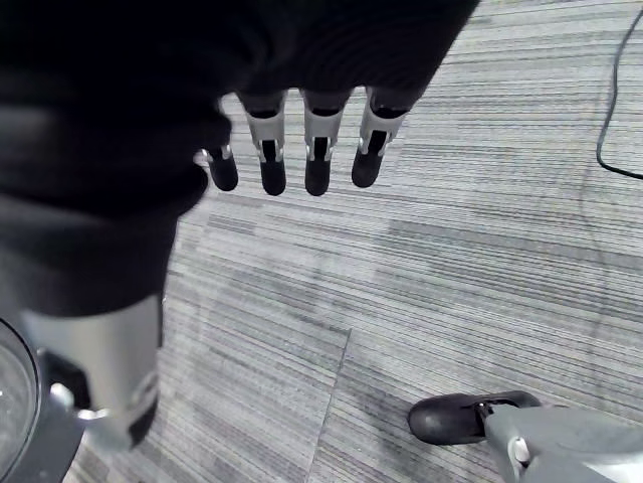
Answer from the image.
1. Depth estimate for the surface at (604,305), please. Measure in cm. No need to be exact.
45 cm
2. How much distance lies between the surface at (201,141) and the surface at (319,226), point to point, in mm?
574 mm
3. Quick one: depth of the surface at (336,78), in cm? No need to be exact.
8 cm
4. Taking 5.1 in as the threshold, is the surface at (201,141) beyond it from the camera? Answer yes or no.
No
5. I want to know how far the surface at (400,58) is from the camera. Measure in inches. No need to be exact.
3 in
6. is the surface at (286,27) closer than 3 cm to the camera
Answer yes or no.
No
